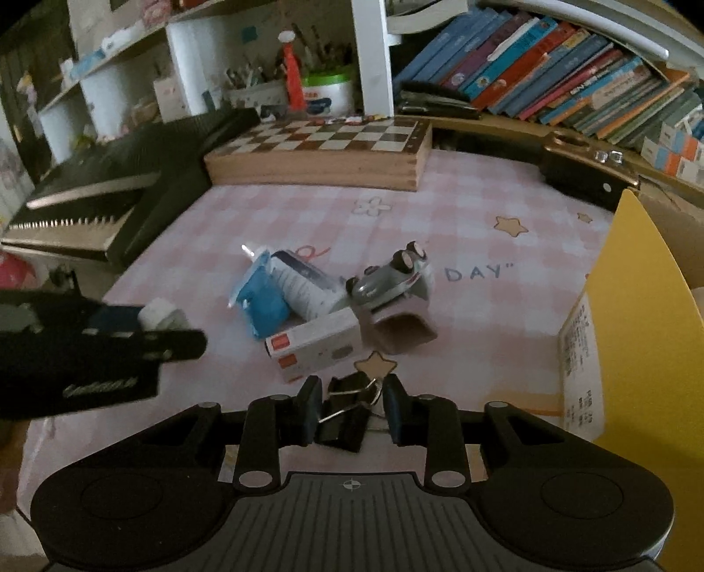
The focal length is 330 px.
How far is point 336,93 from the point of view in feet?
1.552

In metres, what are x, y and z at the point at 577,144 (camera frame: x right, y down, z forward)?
(0.287, -0.205, 0.313)

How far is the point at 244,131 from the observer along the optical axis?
1.517 ft

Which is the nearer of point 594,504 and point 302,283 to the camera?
point 594,504

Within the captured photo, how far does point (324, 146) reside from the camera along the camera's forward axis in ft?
1.128

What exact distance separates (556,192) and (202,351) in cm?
40.5

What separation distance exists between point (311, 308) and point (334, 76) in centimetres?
45.8

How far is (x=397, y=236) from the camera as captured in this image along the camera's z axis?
0.949 feet

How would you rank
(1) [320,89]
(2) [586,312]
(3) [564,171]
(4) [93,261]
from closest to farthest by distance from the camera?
1. (2) [586,312]
2. (3) [564,171]
3. (4) [93,261]
4. (1) [320,89]

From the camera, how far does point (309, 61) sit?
0.527 meters

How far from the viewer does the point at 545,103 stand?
38.3cm

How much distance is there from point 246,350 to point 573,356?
8.40 inches

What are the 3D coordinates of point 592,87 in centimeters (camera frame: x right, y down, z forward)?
(37.4, -34.0, 32.5)

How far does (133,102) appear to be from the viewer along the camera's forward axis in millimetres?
703

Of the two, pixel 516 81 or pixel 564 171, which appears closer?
pixel 564 171

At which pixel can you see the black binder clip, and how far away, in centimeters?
(347, 418), 16.9 centimeters

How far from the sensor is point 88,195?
18.33 inches

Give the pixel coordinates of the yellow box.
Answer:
[651,334]

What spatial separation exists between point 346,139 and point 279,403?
0.343 m
